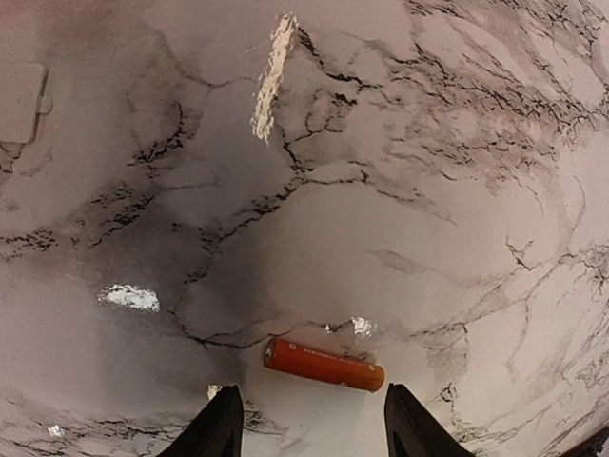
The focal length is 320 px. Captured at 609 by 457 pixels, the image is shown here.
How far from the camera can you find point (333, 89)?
0.286ft

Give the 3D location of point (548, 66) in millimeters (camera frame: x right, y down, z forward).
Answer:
(108, -77, 105)

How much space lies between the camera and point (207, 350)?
9.5cm

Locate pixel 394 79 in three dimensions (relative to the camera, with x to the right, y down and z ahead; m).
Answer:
(0.026, -0.049, 0.091)

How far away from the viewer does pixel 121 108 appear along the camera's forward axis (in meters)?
0.074

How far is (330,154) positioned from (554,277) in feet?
0.438

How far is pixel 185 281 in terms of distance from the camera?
89 mm

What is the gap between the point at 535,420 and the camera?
0.167 metres

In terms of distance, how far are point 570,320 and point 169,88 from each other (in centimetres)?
22.8

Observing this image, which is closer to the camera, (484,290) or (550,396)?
(484,290)

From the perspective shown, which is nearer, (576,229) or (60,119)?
(60,119)

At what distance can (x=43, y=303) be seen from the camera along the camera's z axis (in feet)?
0.257

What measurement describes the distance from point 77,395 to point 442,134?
0.526 feet

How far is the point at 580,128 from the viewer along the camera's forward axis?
11.7cm

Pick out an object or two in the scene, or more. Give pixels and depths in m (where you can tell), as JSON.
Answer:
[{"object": "tabletop", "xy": [457, 143], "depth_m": 0.101}, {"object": "pale square", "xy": [19, 100]}]

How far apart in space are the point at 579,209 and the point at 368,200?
0.414ft

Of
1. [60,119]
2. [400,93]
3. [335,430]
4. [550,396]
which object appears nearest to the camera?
[60,119]

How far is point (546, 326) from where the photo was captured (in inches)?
5.48
